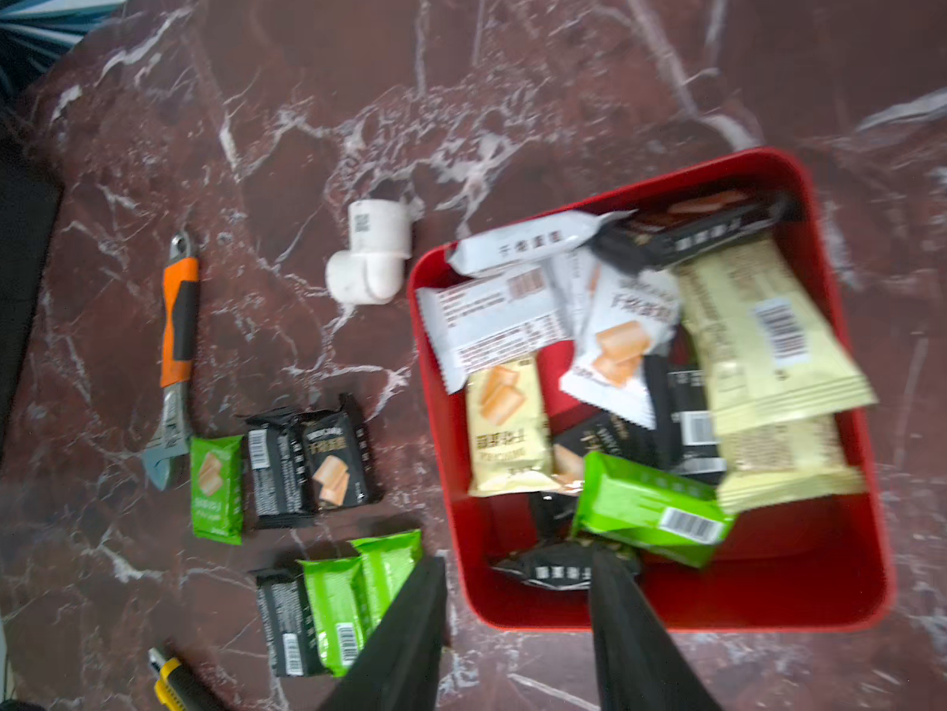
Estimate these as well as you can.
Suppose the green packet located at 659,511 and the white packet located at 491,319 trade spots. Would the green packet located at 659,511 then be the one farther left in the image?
Yes

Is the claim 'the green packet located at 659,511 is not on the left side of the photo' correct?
Yes

